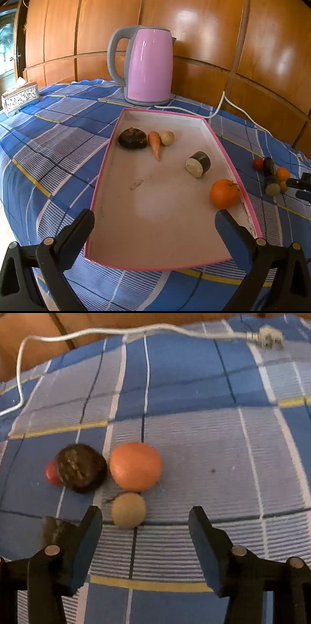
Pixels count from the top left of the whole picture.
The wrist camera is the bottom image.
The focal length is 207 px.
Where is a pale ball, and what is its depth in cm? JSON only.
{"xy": [128, 509], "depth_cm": 14.1}
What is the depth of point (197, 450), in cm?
17.4
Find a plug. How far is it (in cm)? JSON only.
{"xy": [266, 338], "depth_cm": 20.8}
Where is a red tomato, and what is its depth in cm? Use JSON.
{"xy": [51, 473], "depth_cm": 17.9}
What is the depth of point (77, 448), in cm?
16.9
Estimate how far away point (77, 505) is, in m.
0.176
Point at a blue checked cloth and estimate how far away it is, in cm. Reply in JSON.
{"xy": [250, 439], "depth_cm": 16.3}
